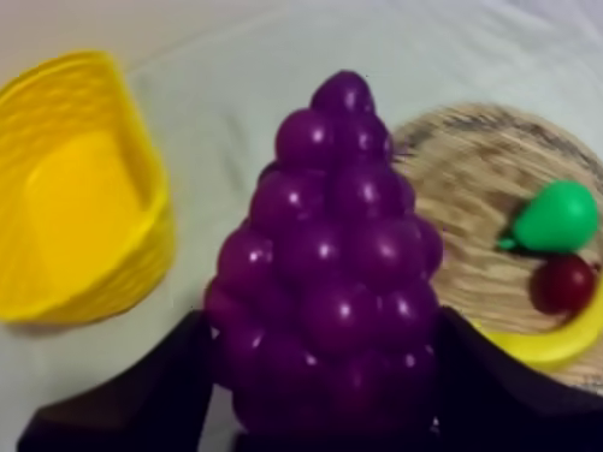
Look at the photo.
### camera to the spot at (256, 54) longer than camera to the wooden board at (470, 204)? (yes/no)
yes

### camera to the yellow basket at (59, 229) longer than camera to the spot at (296, 220)? (yes/no)
yes

### camera to the spot at (9, 410) longer than camera to the spot at (236, 356)? (yes/no)
yes

### camera to the spot at (136, 195) longer than camera to the spot at (248, 39)? (yes/no)
no

### Find the distance between the wooden board at (470, 204) and the yellow basket at (59, 229).
roughly 0.408 m

